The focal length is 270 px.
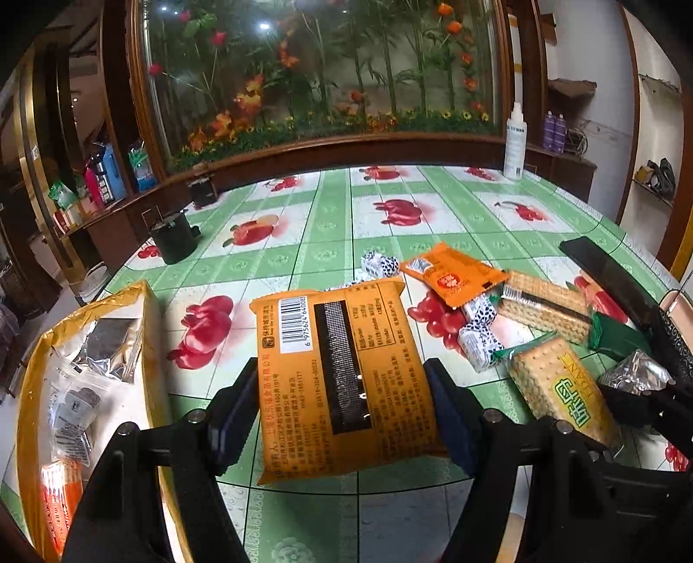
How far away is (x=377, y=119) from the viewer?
3.426 ft

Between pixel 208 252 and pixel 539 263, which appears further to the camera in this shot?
pixel 208 252

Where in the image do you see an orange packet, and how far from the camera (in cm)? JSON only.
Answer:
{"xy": [342, 368], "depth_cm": 10.6}

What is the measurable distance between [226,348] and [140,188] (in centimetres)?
148.1

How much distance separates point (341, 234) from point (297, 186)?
23.1cm

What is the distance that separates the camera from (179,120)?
0.961m

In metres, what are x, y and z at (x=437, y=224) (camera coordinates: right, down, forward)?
(0.118, -0.085, 0.316)

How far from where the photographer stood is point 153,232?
291mm

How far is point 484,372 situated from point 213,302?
24.6 centimetres

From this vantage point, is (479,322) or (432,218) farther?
(432,218)

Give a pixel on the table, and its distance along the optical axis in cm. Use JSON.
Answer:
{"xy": [338, 208], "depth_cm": 38.0}

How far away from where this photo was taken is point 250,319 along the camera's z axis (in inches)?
8.70

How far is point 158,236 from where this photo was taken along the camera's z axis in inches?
11.53

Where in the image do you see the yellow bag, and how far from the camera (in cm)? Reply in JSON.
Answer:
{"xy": [346, 389], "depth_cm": 10.1}

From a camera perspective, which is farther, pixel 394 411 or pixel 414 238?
pixel 414 238

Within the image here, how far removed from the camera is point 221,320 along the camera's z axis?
22.3 centimetres

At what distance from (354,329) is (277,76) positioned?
1.271 metres

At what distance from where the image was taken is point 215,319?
0.225 m

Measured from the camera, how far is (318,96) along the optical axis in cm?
98.1

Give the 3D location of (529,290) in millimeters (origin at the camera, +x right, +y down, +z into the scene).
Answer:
(153, 0, 182)
